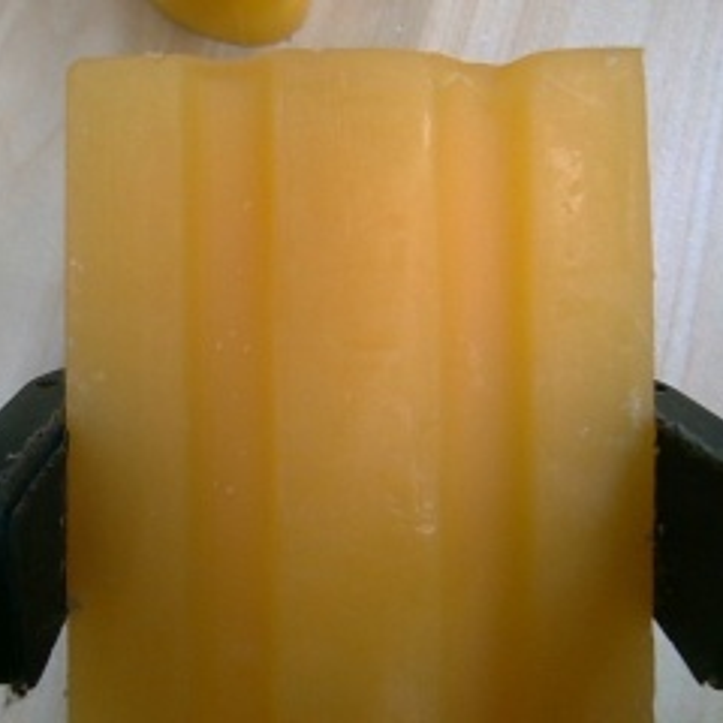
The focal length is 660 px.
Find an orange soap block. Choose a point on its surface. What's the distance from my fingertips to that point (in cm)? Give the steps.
Where the fingertips would meet: pixel (339, 405), depth ~ 11.4 cm
Orange soap block: pixel (353, 393), depth ~ 7.3 cm
Forward = object depth - fingertip depth = 7.3 - 11.4 = -4.1 cm
Right of the fingertips ~ -0.2 cm
Down from the fingertips ~ -0.4 cm
Total distance = sqrt(forward**2 + right**2 + down**2) = sqrt((-4.1)**2 + (-0.2)**2 + (-0.4)**2) = 4.1 cm
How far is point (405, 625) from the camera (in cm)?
7.3
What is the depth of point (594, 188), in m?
0.075
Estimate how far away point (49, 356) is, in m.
0.162
